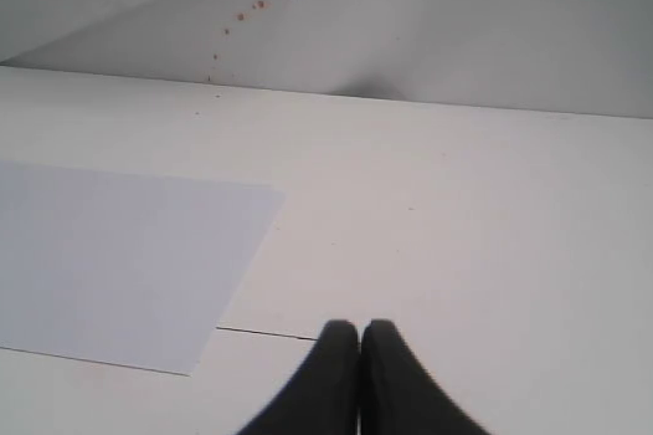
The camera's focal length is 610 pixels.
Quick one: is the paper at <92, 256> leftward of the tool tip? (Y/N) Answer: Y
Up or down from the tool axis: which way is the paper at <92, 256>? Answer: down
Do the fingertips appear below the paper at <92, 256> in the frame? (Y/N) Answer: Y
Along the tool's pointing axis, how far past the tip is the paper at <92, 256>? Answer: 30.1 centimeters
